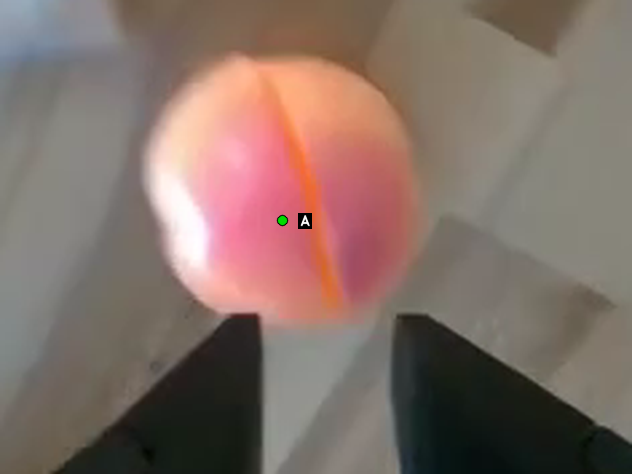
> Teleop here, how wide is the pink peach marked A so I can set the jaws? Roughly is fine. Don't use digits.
five centimetres
